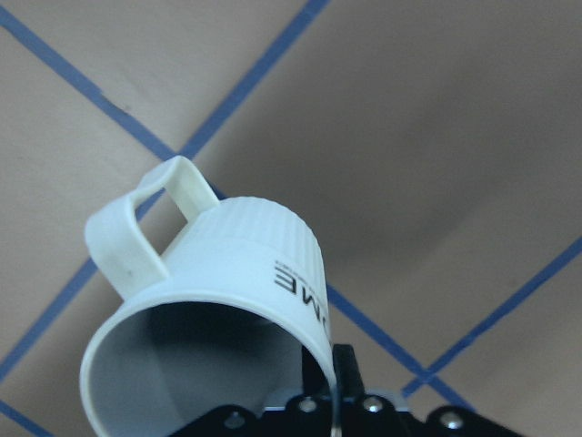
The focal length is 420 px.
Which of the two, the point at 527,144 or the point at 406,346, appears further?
the point at 406,346

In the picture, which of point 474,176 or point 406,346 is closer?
point 474,176

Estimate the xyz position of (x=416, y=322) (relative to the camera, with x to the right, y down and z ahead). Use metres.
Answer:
(0.086, 0.074, 0.298)

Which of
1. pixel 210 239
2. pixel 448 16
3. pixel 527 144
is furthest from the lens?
pixel 527 144

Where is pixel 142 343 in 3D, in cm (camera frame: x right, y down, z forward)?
(-6.4, 5.2, 17.5)

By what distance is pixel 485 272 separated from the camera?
28.7cm

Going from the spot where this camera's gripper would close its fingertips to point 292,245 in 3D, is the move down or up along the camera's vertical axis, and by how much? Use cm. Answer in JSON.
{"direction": "up", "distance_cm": 4.7}

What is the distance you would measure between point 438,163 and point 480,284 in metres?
0.091

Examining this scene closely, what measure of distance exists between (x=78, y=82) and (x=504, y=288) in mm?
306

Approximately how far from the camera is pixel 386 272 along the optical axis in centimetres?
28.7

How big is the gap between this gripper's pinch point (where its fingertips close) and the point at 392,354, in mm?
161

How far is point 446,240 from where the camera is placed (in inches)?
11.04

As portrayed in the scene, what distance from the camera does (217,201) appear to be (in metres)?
0.201

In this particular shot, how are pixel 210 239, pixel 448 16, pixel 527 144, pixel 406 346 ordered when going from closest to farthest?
pixel 210 239 < pixel 448 16 < pixel 527 144 < pixel 406 346

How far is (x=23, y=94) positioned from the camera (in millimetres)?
253

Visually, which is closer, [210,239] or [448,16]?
[210,239]

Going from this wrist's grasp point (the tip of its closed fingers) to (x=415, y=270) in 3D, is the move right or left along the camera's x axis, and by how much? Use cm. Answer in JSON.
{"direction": "right", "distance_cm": 7.0}

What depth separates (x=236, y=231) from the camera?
164 mm

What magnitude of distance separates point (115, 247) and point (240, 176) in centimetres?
14.1

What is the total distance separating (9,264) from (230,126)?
17.9 cm

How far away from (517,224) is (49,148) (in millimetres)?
305

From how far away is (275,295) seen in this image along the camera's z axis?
0.134 m

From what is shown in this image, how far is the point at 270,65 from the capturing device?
24.9 cm

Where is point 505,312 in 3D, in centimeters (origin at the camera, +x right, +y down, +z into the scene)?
(14.8, 6.7, 29.6)

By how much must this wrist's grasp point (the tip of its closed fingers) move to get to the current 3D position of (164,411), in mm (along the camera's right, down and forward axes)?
(-65, 20, 10)

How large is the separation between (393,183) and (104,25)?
197 mm

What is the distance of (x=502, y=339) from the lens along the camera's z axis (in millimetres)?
302
